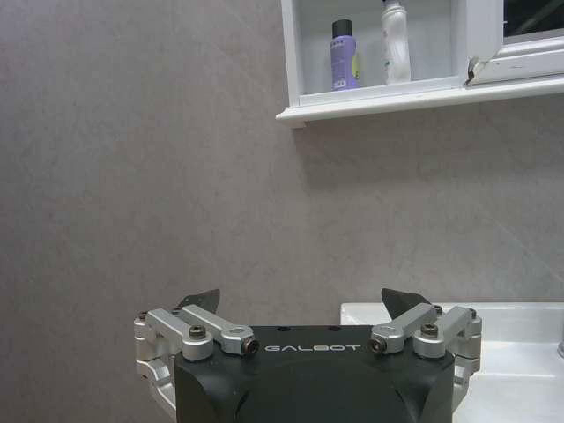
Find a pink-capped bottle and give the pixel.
not in this picture

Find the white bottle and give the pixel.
(396, 41)

